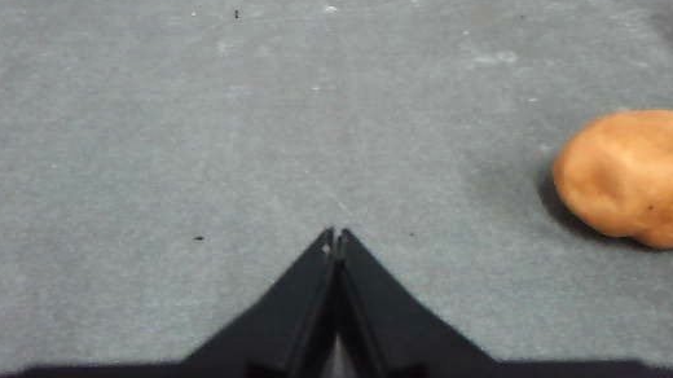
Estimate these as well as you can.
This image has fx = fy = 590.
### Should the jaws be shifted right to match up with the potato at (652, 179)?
yes

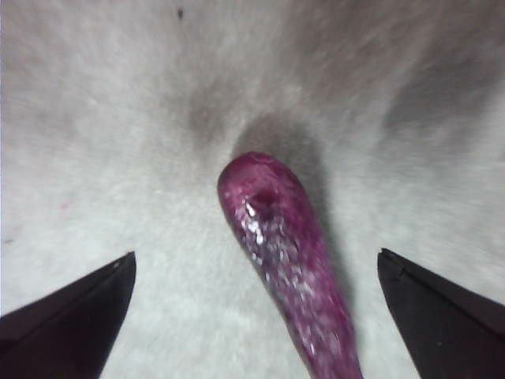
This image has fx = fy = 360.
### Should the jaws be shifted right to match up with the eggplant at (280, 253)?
yes

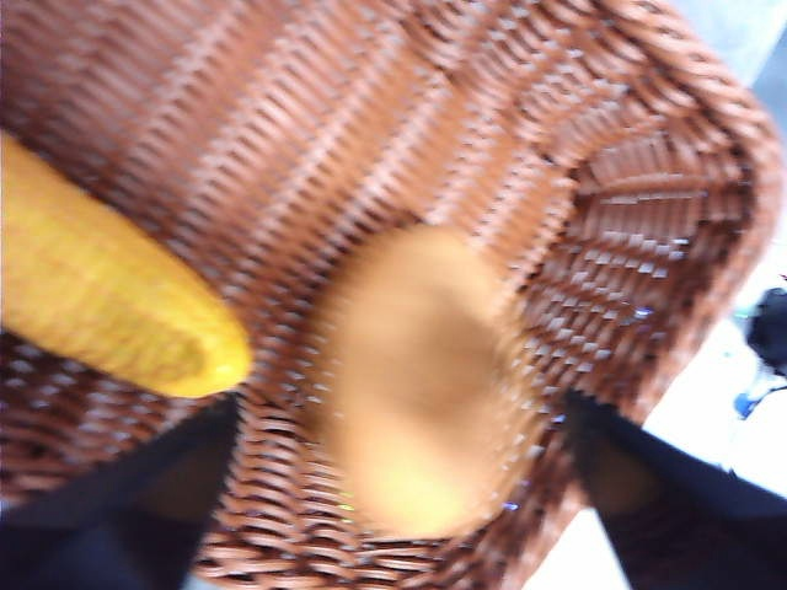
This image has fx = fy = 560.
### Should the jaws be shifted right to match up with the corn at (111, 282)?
no

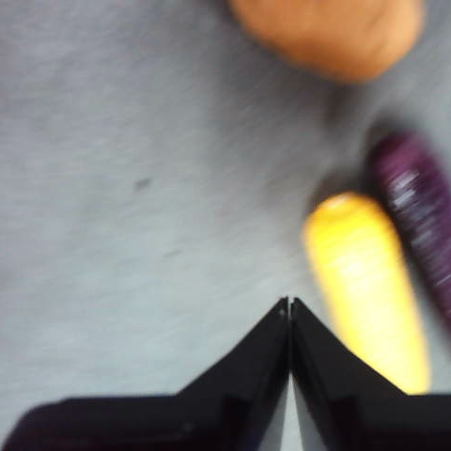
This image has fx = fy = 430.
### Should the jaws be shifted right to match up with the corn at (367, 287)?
yes

